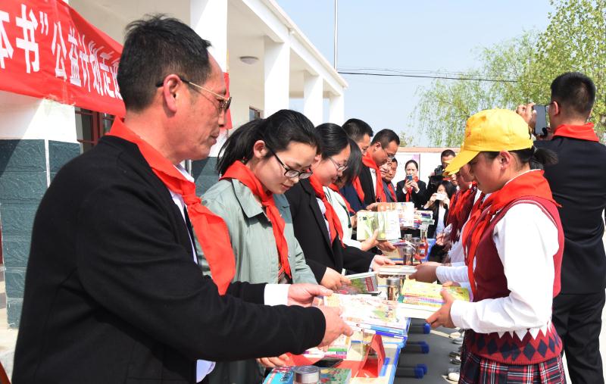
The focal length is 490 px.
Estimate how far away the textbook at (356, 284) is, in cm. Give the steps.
Edge pixels: (339, 291), (378, 291)
True size across the line of sight ≈ 18.7 cm
Size in pixels = 378 − 339 = 39 px
Depth = focal length × true size ÷ size in pixels = 490 × 18.7 ÷ 39 = 234.9 cm
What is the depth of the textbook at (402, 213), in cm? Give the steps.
Edge pixels: (377, 210), (415, 210)
True size across the line of sight ≈ 32.1 cm
Size in pixels = 415 − 377 = 38 px
Depth = focal length × true size ÷ size in pixels = 490 × 32.1 ÷ 38 = 413.9 cm
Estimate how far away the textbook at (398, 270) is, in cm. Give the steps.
Edge pixels: (376, 270), (416, 270)
True size across the line of sight ≈ 21.5 cm
Size in pixels = 416 − 376 = 40 px
Depth = focal length × true size ÷ size in pixels = 490 × 21.5 ÷ 40 = 263.4 cm
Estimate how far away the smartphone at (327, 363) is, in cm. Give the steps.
Edge pixels: (314, 362), (341, 362)
True size across the line of sight ≈ 10.2 cm
Size in pixels = 341 − 314 = 27 px
Depth = focal length × true size ÷ size in pixels = 490 × 10.2 ÷ 27 = 185.1 cm
